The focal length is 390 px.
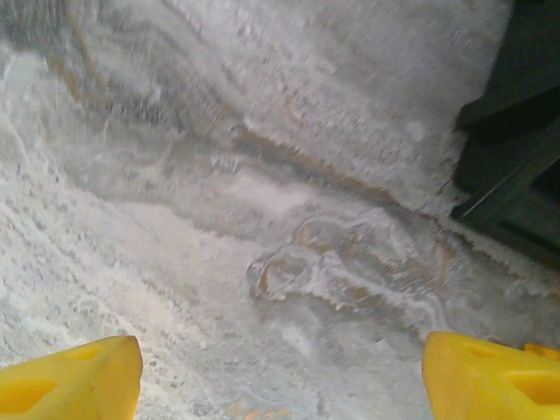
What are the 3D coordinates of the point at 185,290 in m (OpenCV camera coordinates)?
(-0.040, 0.033, 0.161)

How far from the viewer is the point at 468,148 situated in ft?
0.646

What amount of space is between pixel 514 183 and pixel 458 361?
0.098 meters

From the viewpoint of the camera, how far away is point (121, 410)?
83 millimetres

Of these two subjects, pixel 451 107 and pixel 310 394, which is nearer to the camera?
pixel 310 394

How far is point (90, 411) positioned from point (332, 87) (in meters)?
0.161

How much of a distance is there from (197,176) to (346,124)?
7.5 centimetres

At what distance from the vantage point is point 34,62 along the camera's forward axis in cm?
15.4

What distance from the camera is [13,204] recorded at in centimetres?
14.8

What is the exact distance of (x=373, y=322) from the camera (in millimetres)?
180

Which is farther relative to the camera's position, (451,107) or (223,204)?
(451,107)

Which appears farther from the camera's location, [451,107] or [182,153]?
[451,107]

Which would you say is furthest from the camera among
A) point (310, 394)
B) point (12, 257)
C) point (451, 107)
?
point (451, 107)

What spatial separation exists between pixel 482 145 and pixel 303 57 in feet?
0.315

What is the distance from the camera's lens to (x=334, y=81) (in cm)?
18.5

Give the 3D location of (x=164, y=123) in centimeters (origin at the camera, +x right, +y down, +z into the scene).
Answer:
(-4.9, -3.7, 16.5)

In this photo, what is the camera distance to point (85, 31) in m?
0.160

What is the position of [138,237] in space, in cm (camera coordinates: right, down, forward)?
(-5.8, 1.1, 15.8)

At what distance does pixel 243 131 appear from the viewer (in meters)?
0.173

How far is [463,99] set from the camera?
0.664 ft

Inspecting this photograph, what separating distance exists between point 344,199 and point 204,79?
0.083 metres

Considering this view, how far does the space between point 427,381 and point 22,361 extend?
0.472 feet

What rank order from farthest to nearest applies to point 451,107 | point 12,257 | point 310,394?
1. point 451,107
2. point 310,394
3. point 12,257
